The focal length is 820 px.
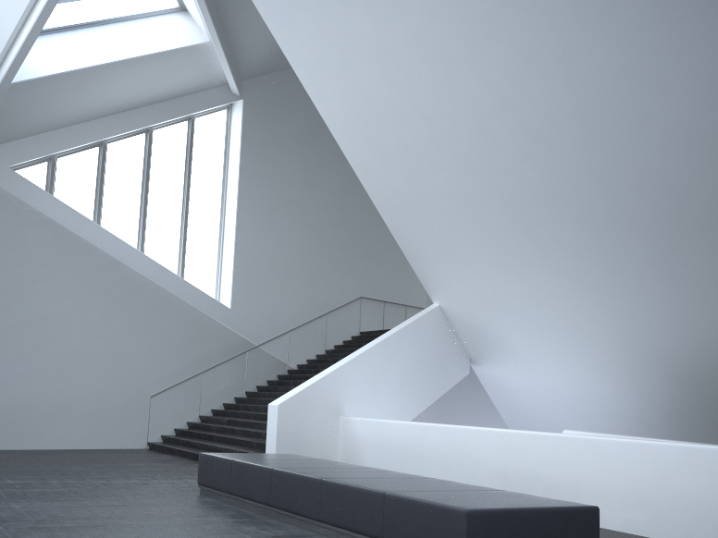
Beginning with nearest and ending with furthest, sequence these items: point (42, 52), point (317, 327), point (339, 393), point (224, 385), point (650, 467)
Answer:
point (650, 467) → point (339, 393) → point (42, 52) → point (224, 385) → point (317, 327)

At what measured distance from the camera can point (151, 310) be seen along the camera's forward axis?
20.0 meters

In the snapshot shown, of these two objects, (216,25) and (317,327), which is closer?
(216,25)

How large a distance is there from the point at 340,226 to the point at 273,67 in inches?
204

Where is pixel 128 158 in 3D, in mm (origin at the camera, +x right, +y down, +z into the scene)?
(-5837, -2797, 20584)

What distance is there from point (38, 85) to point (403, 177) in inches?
305

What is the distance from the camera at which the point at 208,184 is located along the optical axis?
22.4m

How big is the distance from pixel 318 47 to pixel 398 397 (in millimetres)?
7424

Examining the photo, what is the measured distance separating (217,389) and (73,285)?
489 cm

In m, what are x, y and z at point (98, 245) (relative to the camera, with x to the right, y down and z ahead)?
(-6.14, -0.56, 19.08)

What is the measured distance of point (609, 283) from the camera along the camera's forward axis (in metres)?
13.0

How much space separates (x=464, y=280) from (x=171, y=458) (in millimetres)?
7213

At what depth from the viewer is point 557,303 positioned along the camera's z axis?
14.8 meters

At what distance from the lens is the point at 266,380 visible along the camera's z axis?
22612 mm

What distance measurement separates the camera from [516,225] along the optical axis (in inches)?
539

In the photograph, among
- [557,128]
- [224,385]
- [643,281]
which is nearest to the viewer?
[557,128]

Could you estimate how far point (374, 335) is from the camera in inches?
955

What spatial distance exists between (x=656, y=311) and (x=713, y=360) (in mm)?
1090

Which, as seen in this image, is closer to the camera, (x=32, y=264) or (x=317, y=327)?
(x=32, y=264)

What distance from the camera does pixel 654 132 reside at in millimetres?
9754

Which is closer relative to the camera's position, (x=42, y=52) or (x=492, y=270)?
(x=492, y=270)

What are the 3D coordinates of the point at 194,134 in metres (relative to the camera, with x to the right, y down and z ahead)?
(-4.46, -3.66, 22.23)

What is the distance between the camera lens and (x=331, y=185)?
25216 millimetres
